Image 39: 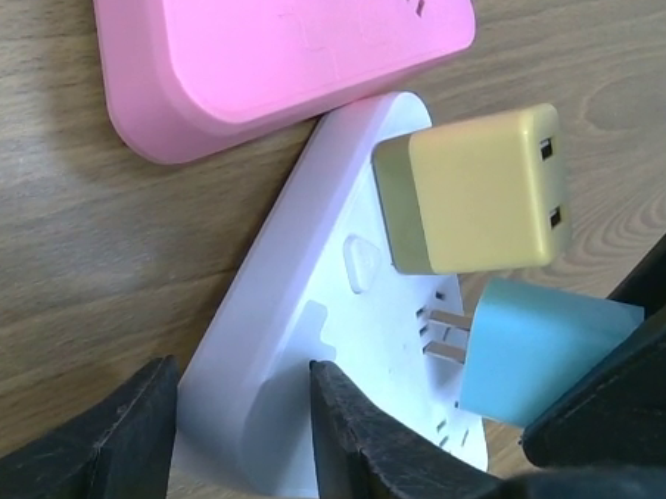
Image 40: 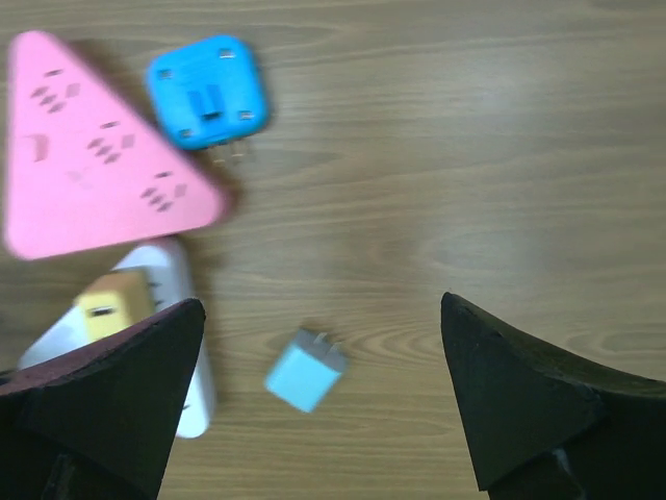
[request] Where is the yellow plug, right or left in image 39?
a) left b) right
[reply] b
